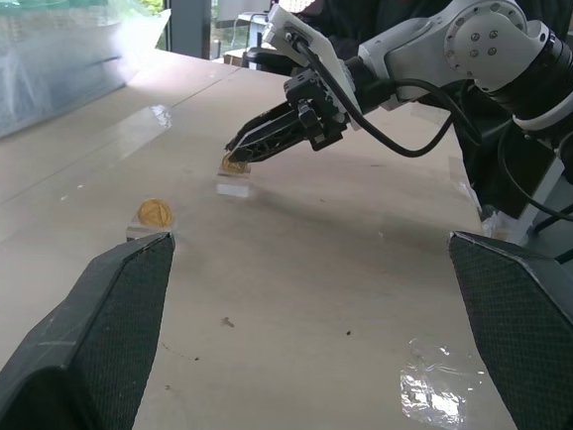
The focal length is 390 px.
**How far is the spot at (320, 222) located from the spot at (74, 104) (centimetres)? Return JSON.**
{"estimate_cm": 34.0}

**the spot at (127, 379) or the spot at (360, 241) nearer to camera
Return JSON.**
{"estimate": "spot at (127, 379)"}

**Please tell me the depth of the spot at (357, 286) as seen from the camera. [centimetres] Return JSON.**
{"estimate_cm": 27.2}

**What depth does the camera see the spot at (494, 339) at (centimetres)? Return JSON.**
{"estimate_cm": 8.2}

**Tell me which of the spot at (74, 104) and the spot at (320, 222) sits nearer to the lens. Return JSON.**
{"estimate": "spot at (320, 222)"}

**How far is the spot at (357, 286) to the spot at (127, 379) (centimetres)? Return JSON.**
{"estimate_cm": 21.7}

